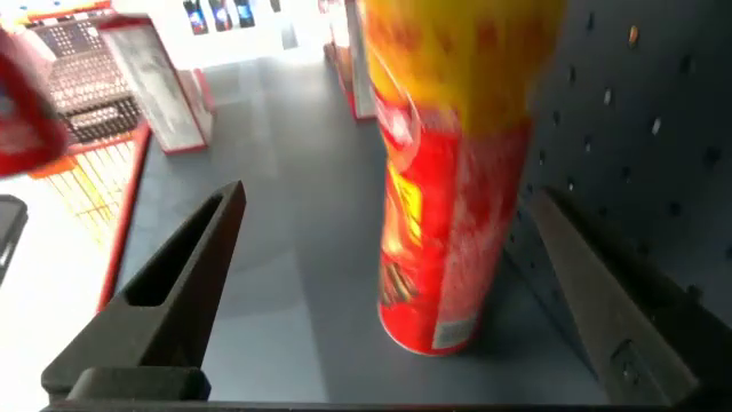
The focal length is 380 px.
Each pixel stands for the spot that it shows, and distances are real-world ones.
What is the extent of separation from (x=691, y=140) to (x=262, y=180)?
303mm

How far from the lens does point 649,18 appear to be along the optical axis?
14.1cm

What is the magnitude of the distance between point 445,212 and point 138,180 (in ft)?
1.085

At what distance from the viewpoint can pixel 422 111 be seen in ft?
0.380

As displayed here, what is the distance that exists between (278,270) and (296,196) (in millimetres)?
78

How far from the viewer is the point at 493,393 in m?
0.217

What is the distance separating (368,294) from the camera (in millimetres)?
265

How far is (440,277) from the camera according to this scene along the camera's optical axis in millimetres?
170

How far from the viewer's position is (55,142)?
189 mm

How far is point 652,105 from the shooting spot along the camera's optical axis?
0.148 meters

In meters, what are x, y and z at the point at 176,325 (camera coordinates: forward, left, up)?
(0.075, 0.039, -0.024)

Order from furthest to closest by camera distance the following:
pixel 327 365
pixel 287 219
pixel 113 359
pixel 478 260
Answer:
pixel 287 219
pixel 327 365
pixel 478 260
pixel 113 359

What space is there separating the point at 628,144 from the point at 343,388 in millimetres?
197

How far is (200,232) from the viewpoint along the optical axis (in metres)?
0.095

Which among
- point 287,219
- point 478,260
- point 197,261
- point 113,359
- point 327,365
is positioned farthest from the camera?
point 287,219

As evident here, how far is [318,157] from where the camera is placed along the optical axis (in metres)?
0.371

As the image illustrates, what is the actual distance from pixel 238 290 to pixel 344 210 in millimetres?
107

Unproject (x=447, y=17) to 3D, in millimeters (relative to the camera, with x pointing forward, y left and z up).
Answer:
(94, -21, 47)

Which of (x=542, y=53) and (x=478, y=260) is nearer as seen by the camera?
(x=542, y=53)

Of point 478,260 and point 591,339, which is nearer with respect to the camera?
point 591,339

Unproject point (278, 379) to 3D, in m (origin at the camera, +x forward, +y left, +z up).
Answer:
(0.228, 0.054, -0.107)

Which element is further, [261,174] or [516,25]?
[261,174]

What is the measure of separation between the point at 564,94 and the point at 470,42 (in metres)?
0.118
